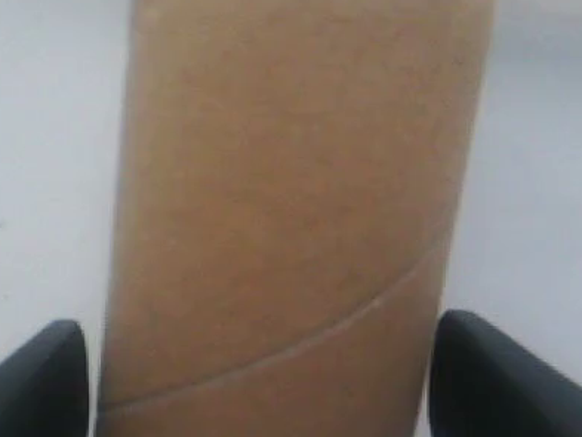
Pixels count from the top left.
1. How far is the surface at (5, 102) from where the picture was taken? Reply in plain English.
Along the camera's viewing axis, the surface at (5, 102) is 13.3 cm out.
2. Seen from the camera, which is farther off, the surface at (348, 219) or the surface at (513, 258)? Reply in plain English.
Of the two, the surface at (348, 219) and the surface at (513, 258), the farther is the surface at (513, 258).
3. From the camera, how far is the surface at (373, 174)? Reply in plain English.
The surface at (373, 174) has a depth from the camera of 9.1 cm.
